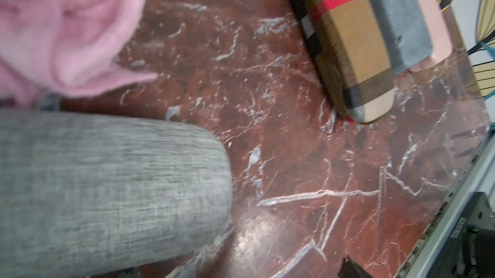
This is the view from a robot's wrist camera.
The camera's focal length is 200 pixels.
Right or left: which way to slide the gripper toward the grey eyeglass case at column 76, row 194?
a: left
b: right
a
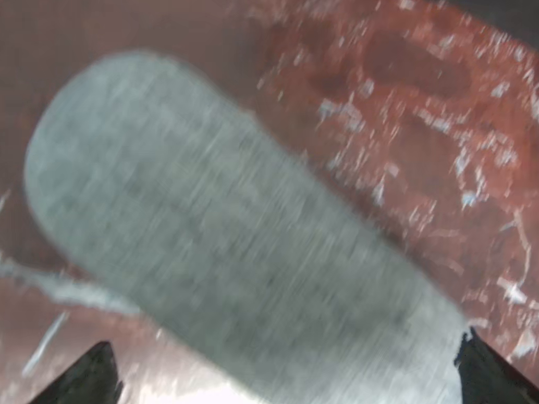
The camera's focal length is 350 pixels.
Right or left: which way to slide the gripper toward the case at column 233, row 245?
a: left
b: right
a
